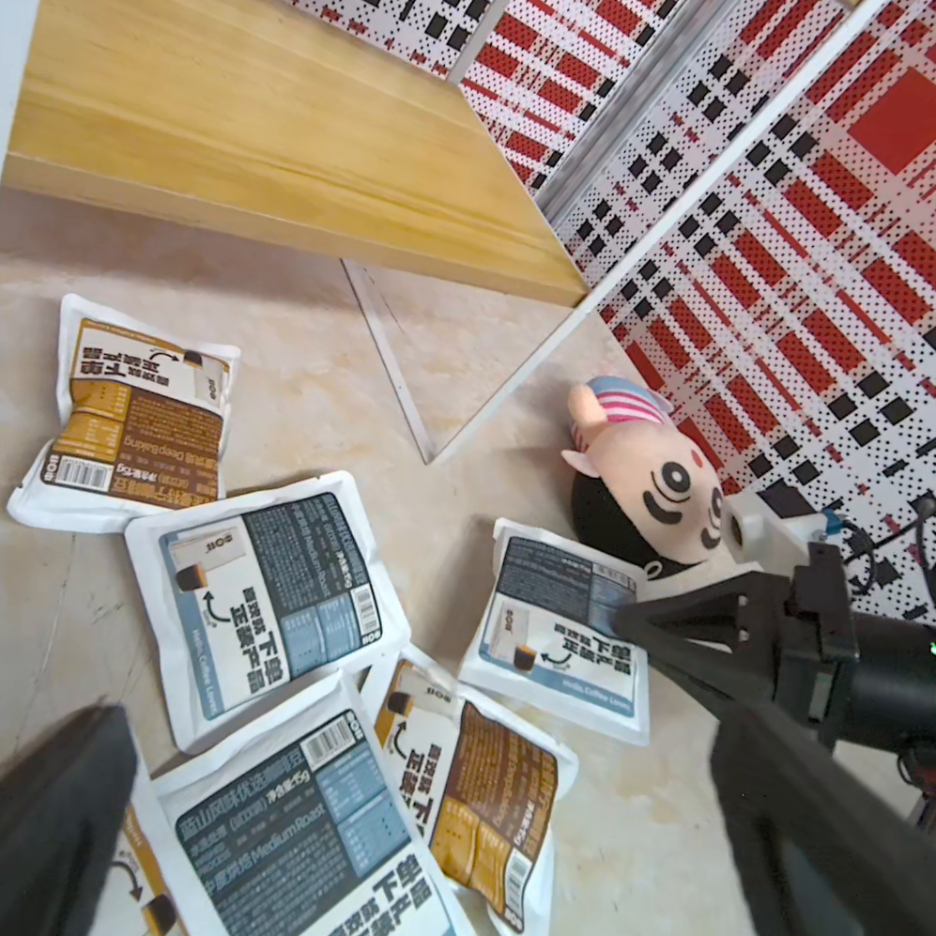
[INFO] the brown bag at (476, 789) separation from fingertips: 0.24 meters
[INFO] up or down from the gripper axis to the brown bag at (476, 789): down
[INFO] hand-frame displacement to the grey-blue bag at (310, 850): 0.04 meters left, then 0.18 meters down, then 0.08 meters forward
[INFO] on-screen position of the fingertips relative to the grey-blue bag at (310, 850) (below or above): above
